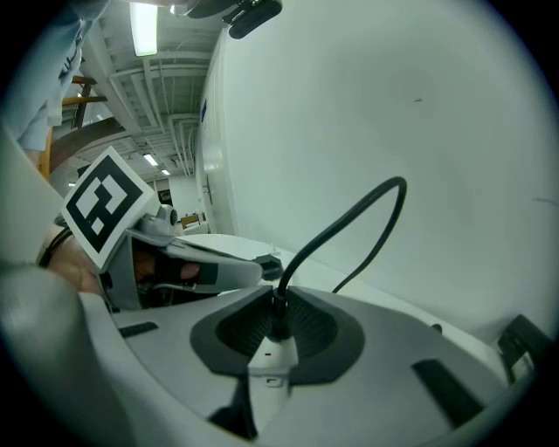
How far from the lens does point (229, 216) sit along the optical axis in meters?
0.72

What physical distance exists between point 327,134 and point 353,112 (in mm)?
53

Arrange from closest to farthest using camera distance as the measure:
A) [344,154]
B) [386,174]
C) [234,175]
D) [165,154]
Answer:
[386,174]
[344,154]
[234,175]
[165,154]

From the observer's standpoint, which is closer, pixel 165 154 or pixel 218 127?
pixel 218 127

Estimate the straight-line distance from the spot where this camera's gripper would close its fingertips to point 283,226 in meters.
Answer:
0.26

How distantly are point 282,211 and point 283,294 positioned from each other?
0.26 metres

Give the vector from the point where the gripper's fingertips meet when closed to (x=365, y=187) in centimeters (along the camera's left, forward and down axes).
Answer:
(-12.8, 6.1, -10.4)

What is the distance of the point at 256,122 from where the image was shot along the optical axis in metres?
0.31

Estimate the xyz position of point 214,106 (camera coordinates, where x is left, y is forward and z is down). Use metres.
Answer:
(0.405, 0.596, -0.710)

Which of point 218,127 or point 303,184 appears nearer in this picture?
point 303,184

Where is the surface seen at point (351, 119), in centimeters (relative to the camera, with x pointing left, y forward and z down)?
(-9.8, 14.3, -14.5)

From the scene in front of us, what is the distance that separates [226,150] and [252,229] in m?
0.39

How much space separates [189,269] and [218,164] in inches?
29.13

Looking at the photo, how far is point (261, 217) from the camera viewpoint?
442 mm

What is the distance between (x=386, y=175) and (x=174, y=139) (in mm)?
2775

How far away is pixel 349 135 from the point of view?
15.6 cm

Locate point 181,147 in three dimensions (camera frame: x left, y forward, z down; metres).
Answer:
(1.990, 2.059, -1.497)

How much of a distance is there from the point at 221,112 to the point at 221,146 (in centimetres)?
17.6

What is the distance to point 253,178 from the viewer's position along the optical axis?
16.02 inches

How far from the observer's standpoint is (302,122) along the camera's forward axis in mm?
205

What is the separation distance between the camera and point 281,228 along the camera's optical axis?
37.0 centimetres

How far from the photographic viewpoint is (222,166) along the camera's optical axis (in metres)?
0.63

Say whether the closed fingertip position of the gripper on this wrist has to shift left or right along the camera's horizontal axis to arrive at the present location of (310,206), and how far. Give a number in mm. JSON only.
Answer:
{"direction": "right", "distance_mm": 66}

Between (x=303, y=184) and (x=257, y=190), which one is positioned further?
(x=257, y=190)

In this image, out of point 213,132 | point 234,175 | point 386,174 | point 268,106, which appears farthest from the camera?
point 213,132

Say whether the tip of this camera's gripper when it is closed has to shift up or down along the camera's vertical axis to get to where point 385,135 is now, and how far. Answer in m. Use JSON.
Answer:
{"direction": "up", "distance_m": 0.161}

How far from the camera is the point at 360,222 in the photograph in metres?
0.20
